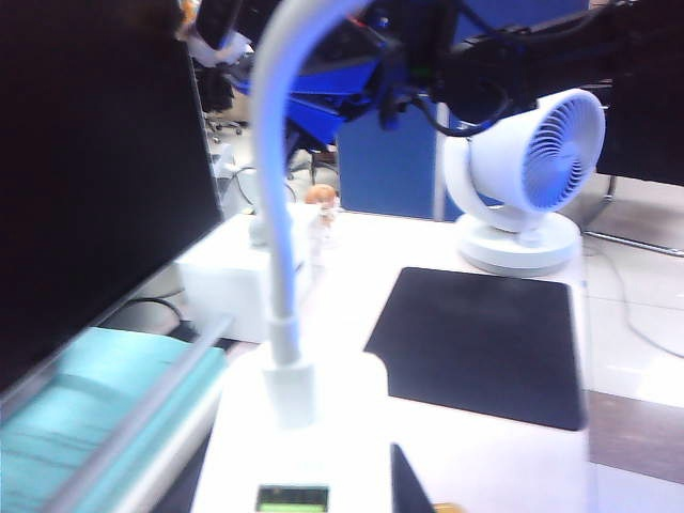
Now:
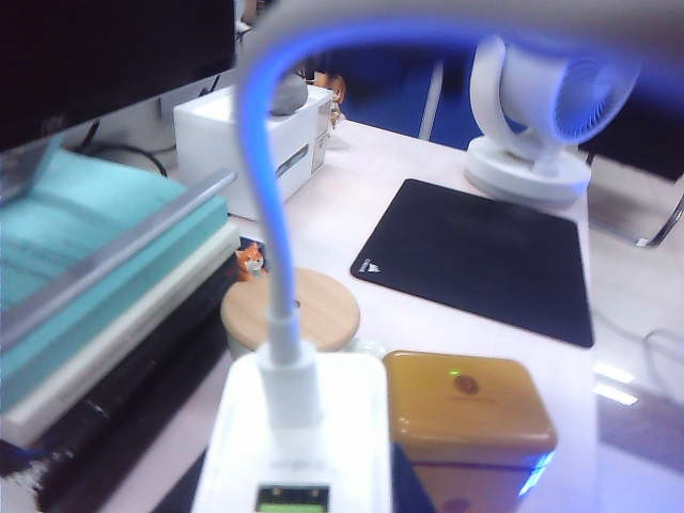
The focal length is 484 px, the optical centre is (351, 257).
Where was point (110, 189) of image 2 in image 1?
[123, 361]
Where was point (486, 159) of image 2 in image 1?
[473, 237]
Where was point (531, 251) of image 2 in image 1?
[523, 329]
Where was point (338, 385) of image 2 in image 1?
moved
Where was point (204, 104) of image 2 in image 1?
[202, 252]
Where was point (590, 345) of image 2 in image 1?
[582, 429]
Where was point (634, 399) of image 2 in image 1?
out of view
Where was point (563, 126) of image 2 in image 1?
[536, 199]
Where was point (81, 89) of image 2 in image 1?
[81, 304]
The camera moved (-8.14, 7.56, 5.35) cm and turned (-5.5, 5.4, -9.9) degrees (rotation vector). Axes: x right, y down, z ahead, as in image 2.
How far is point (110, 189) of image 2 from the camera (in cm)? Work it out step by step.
Match in image 1: (123, 361)
Lens distortion: small
Without the rotation = (123, 361) rotated by (5.5, -5.4, 9.9) degrees = (57, 271)
Disparity in y = 271 - 189 = 82 px
Pixels from centre = 271 - 257 = 14 px
Depth = (focal length * move down - pixels from centre * move ahead) / disparity = (484 * 7.56 - 14 * 5.35) / 82 = (3659.04 - 74.9) / 82 = 3584.14 / 82 = 43.7 cm
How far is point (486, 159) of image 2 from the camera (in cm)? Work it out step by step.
Match in image 1: (473, 237)
Lens distortion: small
Without the rotation = (473, 237) rotated by (5.5, -5.4, 9.9) degrees = (432, 208)
Disparity in x = 432 - 486 = -54 px
Pixels from centre = 432 - 351 = 81 px
Depth = (focal length * move right - pixels from centre * move ahead) / disparity = (484 * (-8.14) - 81 * 5.35) / (-54) = (-3939.76 - 433.35) / (-54) = -4373.11 / (-54) = 81.0 cm
